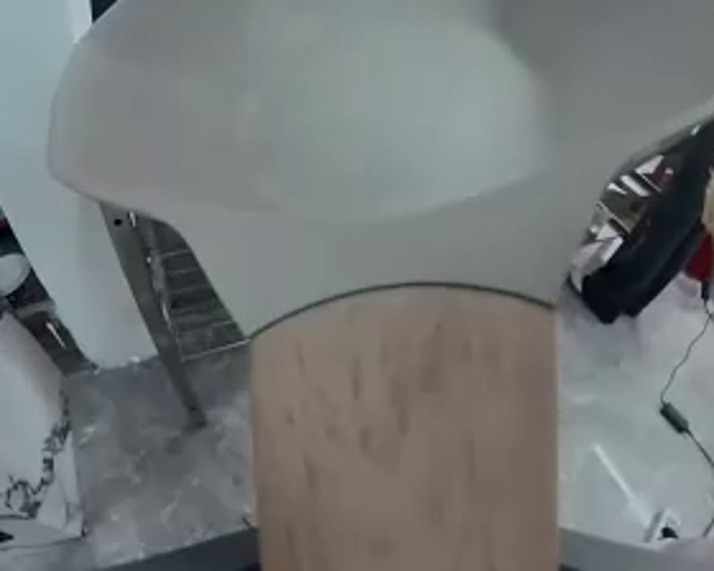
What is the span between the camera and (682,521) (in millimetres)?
876

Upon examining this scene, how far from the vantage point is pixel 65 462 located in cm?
76.1

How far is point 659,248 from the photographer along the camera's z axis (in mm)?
1195

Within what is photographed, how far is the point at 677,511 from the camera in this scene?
90.1 centimetres

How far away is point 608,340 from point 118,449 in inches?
68.08

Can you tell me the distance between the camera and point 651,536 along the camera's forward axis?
836 millimetres

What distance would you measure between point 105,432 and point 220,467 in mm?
323

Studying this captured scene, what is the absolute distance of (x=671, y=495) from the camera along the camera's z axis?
94.0 cm

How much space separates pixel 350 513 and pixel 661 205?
5.195 ft

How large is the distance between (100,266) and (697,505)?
75.81 inches

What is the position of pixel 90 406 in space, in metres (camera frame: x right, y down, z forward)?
(-0.725, 0.311, 0.917)

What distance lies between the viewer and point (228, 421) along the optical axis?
962mm

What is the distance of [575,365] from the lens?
49.38 inches

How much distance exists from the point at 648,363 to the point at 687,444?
1.231 ft

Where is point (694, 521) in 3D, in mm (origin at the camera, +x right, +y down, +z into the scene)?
(1141, 801, 875)

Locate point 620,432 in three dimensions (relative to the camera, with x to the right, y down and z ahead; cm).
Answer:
(91.2, 50.6, 109.2)

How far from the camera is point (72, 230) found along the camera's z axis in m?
0.687
